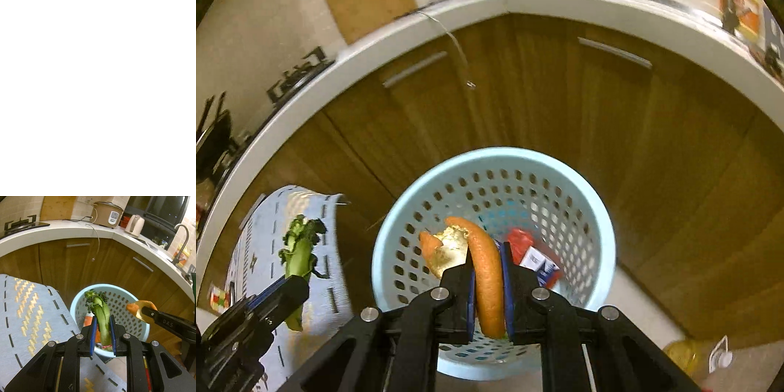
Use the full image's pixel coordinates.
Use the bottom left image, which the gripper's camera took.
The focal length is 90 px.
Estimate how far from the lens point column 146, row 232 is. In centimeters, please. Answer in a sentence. In this image, the depth of point column 146, row 232 is roughly 80.2 centimeters.
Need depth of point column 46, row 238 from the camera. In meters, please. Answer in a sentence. Point column 46, row 238 lies at roughly 0.266 meters from the camera.
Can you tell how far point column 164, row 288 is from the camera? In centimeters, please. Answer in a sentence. The z-distance from the camera to point column 164, row 288 is 42.8 centimeters.
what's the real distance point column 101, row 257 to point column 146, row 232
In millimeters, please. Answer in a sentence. The direct distance between point column 101, row 257 and point column 146, row 232 works out to 733 millimeters.
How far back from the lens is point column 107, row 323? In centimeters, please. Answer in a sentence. Point column 107, row 323 appears at a camera distance of 10.9 centimeters.
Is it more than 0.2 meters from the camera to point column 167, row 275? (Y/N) Y
